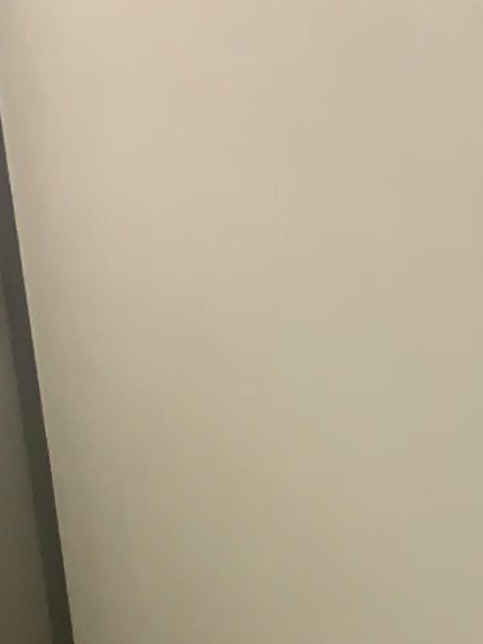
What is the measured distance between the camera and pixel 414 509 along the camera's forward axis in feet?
4.70

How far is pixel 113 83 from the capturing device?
2246mm

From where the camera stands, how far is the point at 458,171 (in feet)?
4.16

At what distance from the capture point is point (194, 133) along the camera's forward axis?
1.93 metres

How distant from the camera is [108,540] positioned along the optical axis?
9.29ft

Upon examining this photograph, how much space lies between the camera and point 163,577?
241cm

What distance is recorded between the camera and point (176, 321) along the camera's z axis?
2125 millimetres

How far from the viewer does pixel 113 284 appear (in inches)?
96.1
